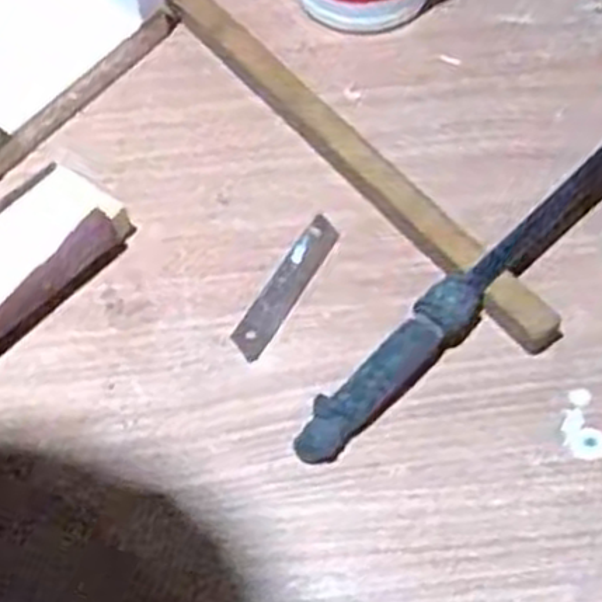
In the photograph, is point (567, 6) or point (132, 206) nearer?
point (132, 206)

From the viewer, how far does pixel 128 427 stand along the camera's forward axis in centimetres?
47.1

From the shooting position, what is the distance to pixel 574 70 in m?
0.595

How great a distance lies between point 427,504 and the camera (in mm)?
446

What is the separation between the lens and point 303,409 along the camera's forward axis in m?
0.470

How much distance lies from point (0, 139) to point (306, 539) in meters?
0.269

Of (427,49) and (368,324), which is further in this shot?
(427,49)

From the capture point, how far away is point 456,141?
571mm

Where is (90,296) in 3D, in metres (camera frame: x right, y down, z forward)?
(-0.106, -0.002, 0.514)

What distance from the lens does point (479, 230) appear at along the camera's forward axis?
0.520 meters

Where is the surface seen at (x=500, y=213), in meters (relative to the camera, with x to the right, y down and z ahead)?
(0.101, -0.044, 0.526)

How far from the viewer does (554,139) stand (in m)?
0.563

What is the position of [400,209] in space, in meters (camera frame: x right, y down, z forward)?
(0.052, -0.047, 0.536)

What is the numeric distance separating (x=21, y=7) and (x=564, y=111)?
33.3 cm

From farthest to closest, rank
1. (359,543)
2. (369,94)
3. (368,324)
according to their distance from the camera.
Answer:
(369,94)
(368,324)
(359,543)

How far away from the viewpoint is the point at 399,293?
1.655ft

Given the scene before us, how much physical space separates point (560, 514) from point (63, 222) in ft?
0.893

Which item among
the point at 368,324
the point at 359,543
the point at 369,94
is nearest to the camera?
the point at 359,543

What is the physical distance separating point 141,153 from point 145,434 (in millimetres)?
173

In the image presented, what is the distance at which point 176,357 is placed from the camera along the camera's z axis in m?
0.493

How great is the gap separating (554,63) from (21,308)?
33.2cm

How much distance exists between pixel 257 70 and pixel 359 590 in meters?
0.307

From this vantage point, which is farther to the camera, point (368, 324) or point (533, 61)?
point (533, 61)
